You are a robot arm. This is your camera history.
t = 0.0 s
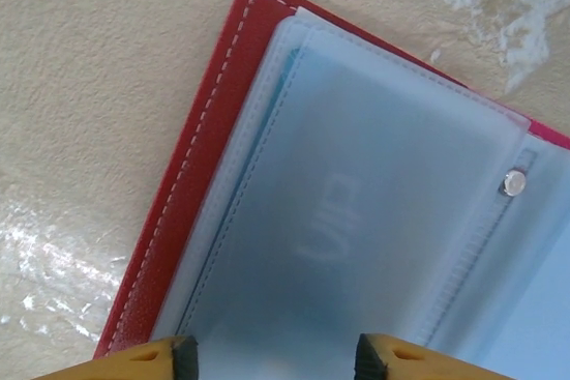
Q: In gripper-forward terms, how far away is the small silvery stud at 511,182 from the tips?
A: 2.7 centimeters.
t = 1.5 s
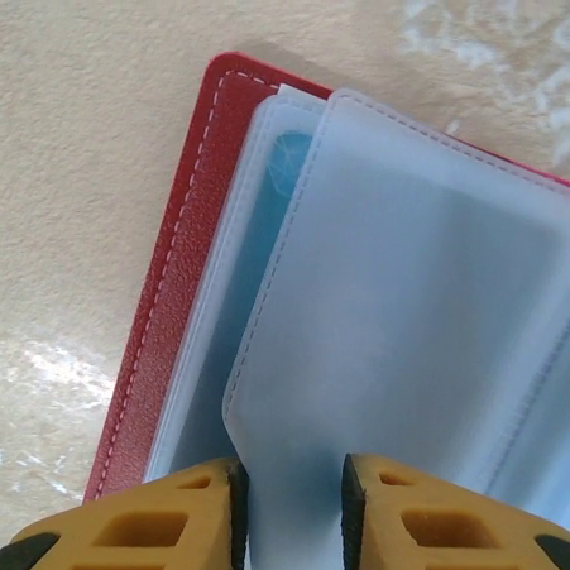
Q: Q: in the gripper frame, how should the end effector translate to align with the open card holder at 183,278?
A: Left by 2.3 centimeters / up by 3.1 centimeters.
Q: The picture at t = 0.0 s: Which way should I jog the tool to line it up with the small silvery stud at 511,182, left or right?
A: Right.
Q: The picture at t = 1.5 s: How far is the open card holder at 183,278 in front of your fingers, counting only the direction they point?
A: 2.3 centimeters.
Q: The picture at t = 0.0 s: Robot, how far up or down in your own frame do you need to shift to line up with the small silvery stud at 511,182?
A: Up by 3.2 centimeters.
